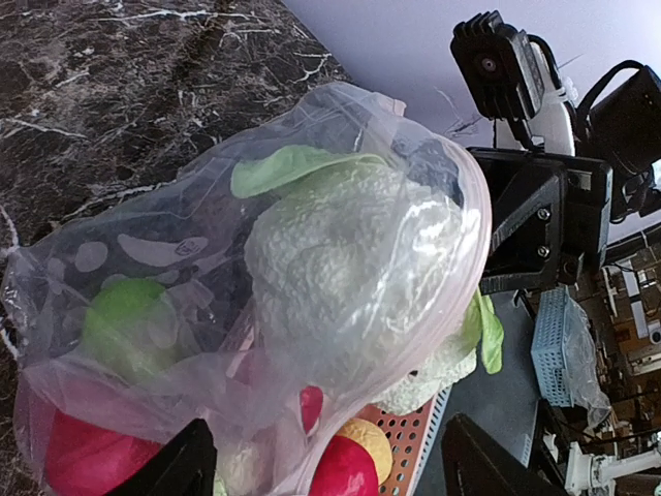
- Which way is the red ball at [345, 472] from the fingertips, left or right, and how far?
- right 13 mm
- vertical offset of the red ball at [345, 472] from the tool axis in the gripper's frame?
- down 130 mm
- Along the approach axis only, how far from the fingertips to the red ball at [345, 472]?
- 63 mm
